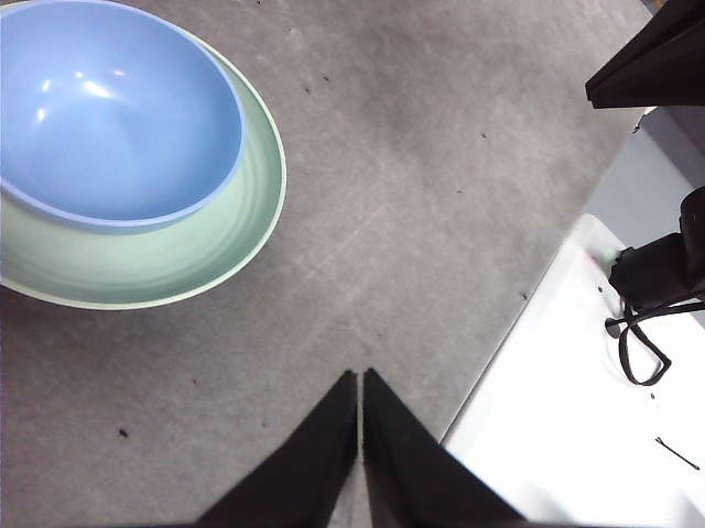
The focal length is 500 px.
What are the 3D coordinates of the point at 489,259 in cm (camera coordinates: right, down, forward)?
(11.2, -0.5, 43.4)

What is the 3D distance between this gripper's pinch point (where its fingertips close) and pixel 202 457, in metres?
0.191

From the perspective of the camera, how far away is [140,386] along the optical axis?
274mm

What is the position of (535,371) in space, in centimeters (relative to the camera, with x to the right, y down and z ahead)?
(14.4, 8.8, 41.2)

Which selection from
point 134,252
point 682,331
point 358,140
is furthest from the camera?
point 682,331

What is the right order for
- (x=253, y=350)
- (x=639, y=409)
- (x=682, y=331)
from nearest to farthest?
(x=253, y=350), (x=639, y=409), (x=682, y=331)

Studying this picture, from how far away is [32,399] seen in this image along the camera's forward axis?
9.79 inches

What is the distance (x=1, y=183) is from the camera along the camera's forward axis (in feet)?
0.754

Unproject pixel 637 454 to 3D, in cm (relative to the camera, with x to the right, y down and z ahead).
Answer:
(23.7, 16.4, 43.2)

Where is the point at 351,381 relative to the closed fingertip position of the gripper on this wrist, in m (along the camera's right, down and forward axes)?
(-0.003, -0.002, -0.005)

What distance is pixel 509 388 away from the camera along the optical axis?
0.393 meters

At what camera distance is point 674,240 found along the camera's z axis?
0.452 m

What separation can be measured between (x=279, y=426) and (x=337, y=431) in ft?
0.736

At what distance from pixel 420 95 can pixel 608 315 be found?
0.275 m

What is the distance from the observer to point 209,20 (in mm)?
380

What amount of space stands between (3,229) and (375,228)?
23.4 cm

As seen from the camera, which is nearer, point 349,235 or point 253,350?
point 253,350

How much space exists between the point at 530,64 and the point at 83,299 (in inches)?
20.90

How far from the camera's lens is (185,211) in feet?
0.858

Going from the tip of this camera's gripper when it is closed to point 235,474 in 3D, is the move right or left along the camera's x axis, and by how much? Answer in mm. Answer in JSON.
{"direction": "left", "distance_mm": 71}

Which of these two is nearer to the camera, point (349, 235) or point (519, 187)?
point (349, 235)

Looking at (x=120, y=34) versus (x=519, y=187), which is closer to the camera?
(x=120, y=34)

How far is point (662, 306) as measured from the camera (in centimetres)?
45.3

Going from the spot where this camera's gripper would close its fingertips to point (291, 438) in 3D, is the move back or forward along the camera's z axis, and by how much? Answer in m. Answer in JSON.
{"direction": "back", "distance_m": 0.034}

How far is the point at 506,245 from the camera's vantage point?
0.450m

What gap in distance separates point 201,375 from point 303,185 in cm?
15.5

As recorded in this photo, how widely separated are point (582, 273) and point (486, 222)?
0.116 meters
